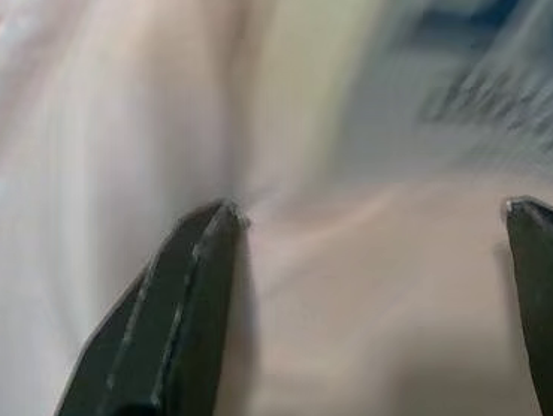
Depth-wise, of pixel 414,368 and pixel 90,352, the nearer is pixel 90,352.
A straight line from pixel 510,297 to pixel 90,352 would be 3 in long.
Pixel 290,213 is at a depth of 5 in.
Going straight from pixel 414,368 to pixel 268,373 covers 1 in.
From where the picture was taken, pixel 268,373 is about 4 in away.
Looking through the camera, pixel 305,322 is about 4 in away.
Looking through the camera, pixel 510,297 is about 5 in away.
